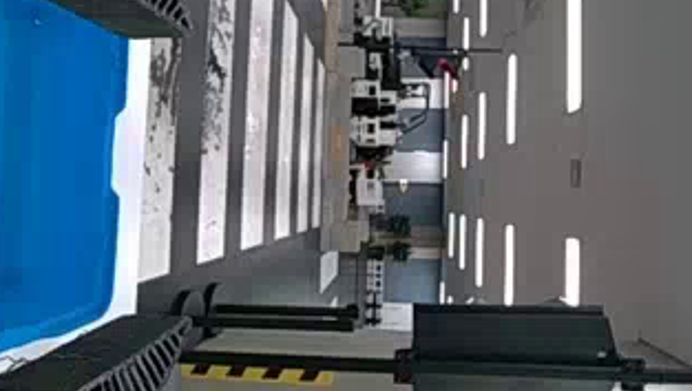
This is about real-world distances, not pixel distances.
est. distance the point at (153, 180) to the point at (250, 297): 5.7 feet
the point at (250, 297) distance from viewpoint: 12.1 feet
the point at (107, 228) distance from the point at (688, 297): 9.9 feet
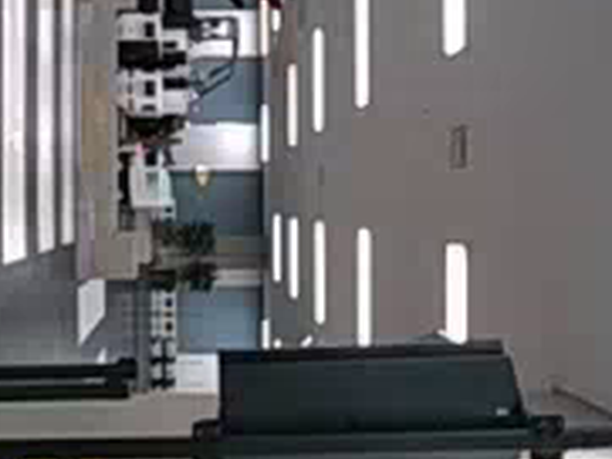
est. distance the point at (15, 359) to the point at (28, 369): 6.6 feet
the point at (15, 359) distance from viewpoint: 14.0 feet
the point at (109, 62) distance from the point at (174, 45): 9.7 feet
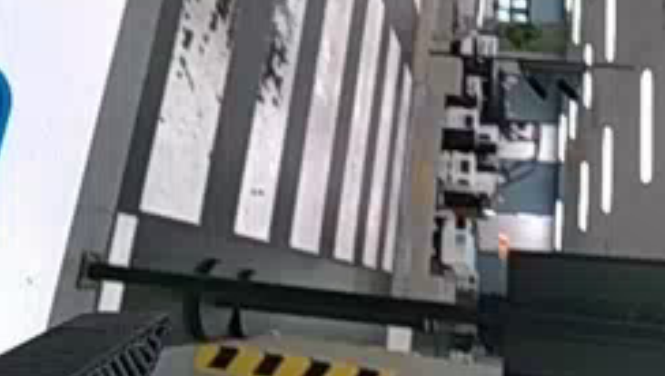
est. distance the point at (279, 374) to the point at (587, 295): 4.2 feet
the point at (219, 371) distance from viewpoint: 7.8 feet
the point at (94, 230) distance from the point at (584, 205): 28.1 feet
